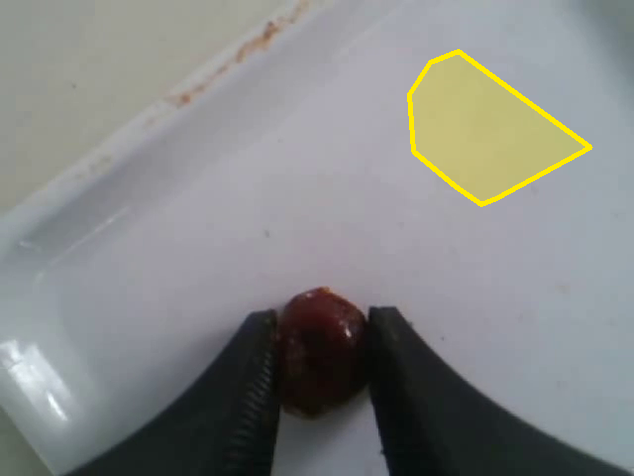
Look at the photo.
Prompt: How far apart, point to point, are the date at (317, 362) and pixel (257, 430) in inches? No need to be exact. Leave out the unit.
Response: 1

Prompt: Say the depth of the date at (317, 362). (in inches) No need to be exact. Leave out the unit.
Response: 4

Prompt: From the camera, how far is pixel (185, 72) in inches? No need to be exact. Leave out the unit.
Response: 5

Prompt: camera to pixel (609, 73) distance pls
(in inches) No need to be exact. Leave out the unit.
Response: 5

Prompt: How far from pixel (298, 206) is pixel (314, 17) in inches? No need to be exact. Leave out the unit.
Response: 2

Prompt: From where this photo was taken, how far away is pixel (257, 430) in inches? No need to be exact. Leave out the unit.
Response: 3

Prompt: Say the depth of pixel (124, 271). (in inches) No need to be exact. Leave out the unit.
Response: 5

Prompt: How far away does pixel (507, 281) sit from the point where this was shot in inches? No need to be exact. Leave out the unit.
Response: 5

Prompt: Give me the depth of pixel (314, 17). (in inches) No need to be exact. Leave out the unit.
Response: 5

